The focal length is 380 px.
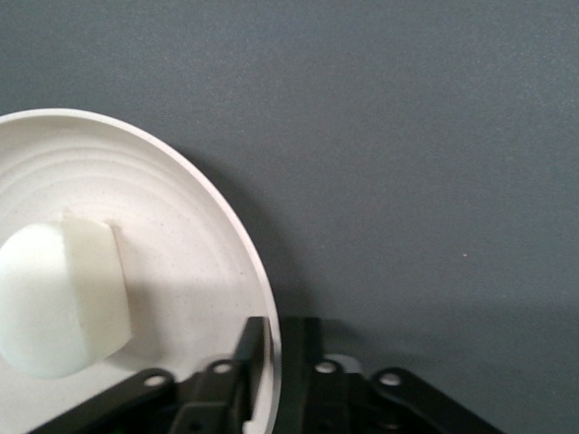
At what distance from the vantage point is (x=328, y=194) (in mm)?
161

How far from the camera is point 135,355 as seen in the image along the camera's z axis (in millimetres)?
174

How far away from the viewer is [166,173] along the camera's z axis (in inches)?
6.34

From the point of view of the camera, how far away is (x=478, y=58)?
147mm

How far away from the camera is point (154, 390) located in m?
0.111

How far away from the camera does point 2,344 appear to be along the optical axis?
0.473 feet

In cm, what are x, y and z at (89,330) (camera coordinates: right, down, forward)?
(-7.5, 4.2, 14.4)

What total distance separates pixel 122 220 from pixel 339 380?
0.379ft

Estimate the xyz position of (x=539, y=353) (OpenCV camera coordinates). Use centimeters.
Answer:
(10.1, 5.5, 15.0)

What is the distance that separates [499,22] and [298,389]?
17.3 centimetres

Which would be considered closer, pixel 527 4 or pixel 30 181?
pixel 527 4

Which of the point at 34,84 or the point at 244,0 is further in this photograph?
the point at 34,84

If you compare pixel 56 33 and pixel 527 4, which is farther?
pixel 56 33

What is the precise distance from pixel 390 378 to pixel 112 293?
113 millimetres

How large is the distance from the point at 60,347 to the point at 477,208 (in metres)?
0.169

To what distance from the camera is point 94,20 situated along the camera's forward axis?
175mm

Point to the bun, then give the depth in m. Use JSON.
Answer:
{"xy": [56, 298], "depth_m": 0.140}

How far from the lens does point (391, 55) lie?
0.153m
